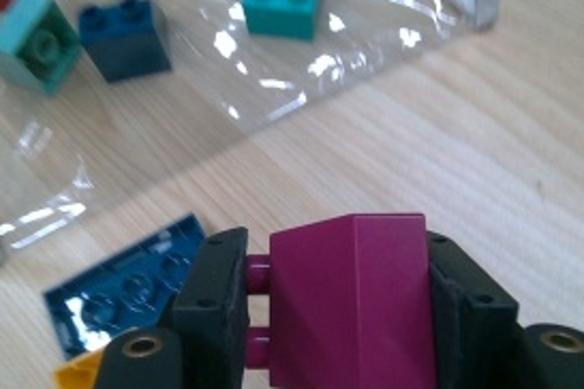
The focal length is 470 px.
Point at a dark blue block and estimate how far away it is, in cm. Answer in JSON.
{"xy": [123, 30], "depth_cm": 19.0}
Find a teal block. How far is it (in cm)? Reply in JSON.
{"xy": [31, 48], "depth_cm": 19.4}
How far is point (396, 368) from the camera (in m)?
0.082
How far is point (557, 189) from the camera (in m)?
0.182
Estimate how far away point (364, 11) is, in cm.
21.8
